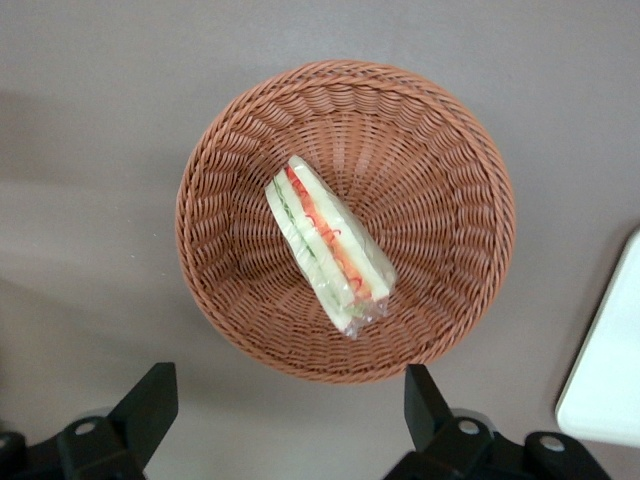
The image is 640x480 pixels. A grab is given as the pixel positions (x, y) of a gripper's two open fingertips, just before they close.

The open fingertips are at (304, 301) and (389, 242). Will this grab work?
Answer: Yes

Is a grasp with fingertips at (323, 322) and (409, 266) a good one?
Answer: Yes

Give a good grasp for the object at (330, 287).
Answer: [[304, 307], [381, 230]]

